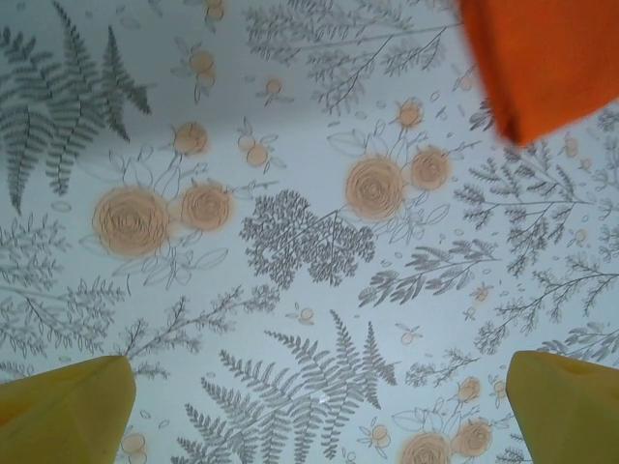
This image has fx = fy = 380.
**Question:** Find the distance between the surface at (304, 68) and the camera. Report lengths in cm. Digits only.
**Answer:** 22.9

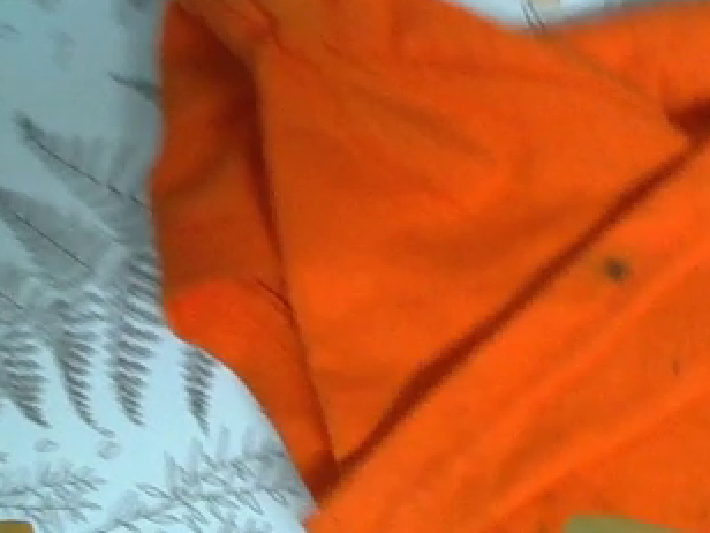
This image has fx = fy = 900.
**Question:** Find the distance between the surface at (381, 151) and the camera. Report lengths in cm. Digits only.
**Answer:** 23.6

